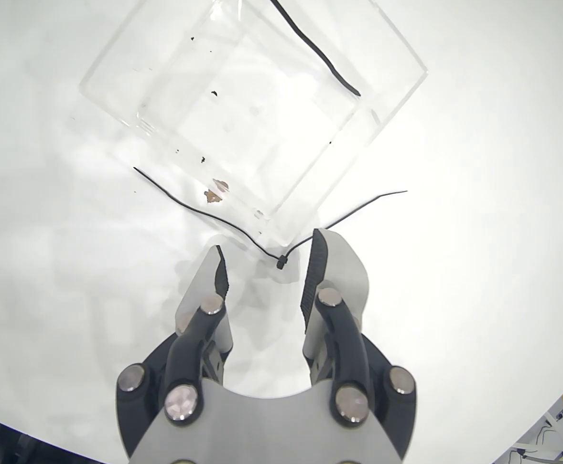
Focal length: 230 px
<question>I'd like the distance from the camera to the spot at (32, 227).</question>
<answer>113 millimeters</answer>
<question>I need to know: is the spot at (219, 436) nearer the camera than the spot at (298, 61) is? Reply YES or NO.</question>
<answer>YES</answer>
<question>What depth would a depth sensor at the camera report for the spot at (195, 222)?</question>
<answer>131 millimeters</answer>
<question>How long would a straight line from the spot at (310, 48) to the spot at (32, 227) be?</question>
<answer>179 millimeters</answer>
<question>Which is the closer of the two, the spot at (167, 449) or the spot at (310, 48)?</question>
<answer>The spot at (167, 449)</answer>
